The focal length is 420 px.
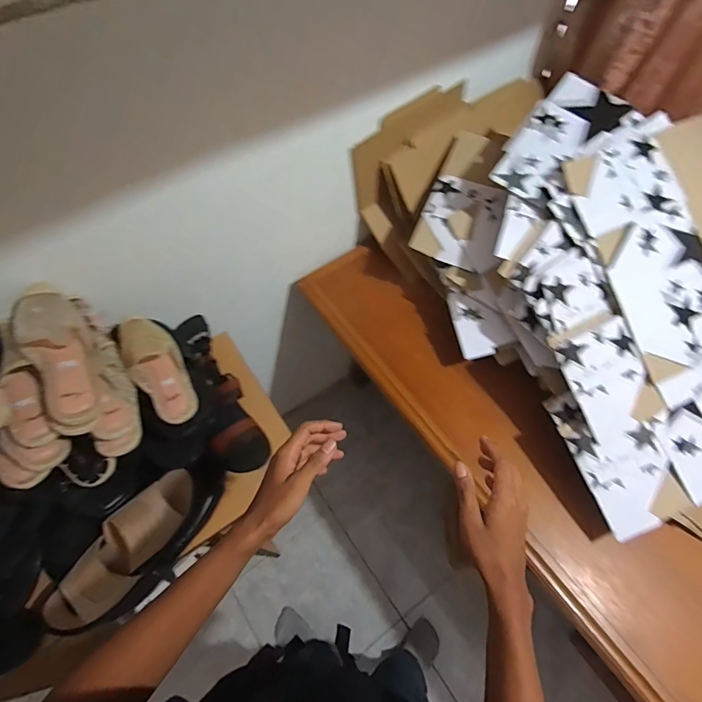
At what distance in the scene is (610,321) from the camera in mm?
734

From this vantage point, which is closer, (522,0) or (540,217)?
(540,217)

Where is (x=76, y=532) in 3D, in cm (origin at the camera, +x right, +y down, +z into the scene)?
(-46.4, 30.6, 70.7)

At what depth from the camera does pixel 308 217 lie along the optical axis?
3.180 ft

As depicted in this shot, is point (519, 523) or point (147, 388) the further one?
point (147, 388)

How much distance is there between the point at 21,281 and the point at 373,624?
4.307 feet

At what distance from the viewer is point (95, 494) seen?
72.4cm

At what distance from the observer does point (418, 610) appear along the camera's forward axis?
1.331m

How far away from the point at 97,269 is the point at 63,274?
0.059m

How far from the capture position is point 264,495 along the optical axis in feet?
1.482

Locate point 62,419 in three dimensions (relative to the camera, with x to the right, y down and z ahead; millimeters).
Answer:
(-399, 95, 577)

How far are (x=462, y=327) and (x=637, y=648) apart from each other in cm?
60.3

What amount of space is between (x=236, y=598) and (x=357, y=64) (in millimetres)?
1484

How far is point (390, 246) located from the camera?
3.475 ft

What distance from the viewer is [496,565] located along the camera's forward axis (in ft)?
1.363

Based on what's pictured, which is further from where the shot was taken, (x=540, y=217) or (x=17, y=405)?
(x=540, y=217)

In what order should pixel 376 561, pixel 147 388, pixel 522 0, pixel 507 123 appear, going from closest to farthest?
1. pixel 147 388
2. pixel 522 0
3. pixel 507 123
4. pixel 376 561

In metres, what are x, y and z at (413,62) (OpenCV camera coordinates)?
(0.126, -0.580, 0.842)

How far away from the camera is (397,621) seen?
1.321 metres

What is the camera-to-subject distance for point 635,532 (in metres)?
0.696

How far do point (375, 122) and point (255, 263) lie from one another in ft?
1.341

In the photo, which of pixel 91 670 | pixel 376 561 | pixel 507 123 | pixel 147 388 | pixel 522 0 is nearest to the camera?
pixel 91 670

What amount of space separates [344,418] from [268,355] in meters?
0.457
